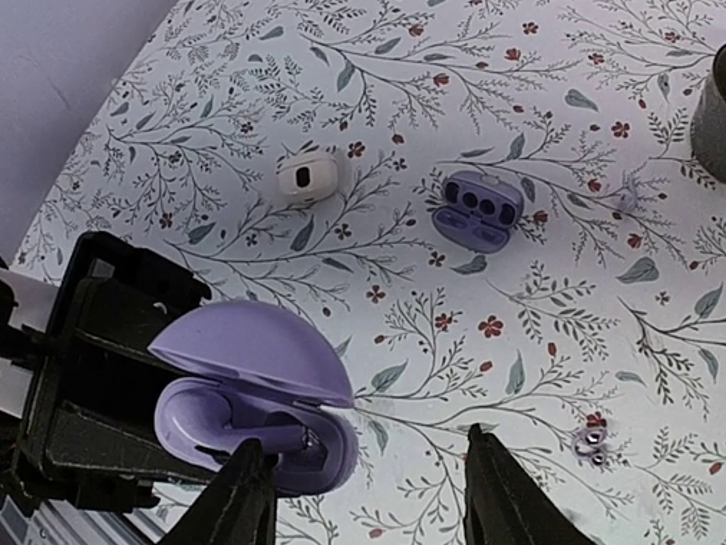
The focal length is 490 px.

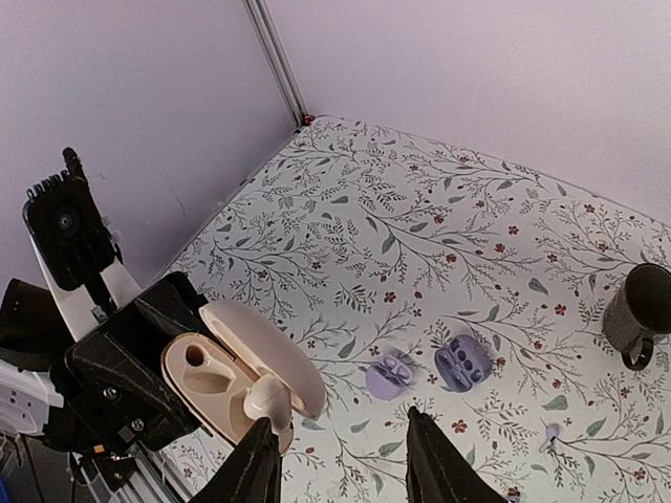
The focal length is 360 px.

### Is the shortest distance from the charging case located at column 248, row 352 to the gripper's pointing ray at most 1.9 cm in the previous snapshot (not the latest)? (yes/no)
no

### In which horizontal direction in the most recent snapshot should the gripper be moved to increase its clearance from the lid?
right

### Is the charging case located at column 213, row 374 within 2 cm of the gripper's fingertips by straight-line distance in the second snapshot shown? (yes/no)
no

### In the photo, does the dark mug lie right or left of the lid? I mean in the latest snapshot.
right

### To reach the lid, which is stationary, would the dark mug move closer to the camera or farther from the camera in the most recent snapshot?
closer

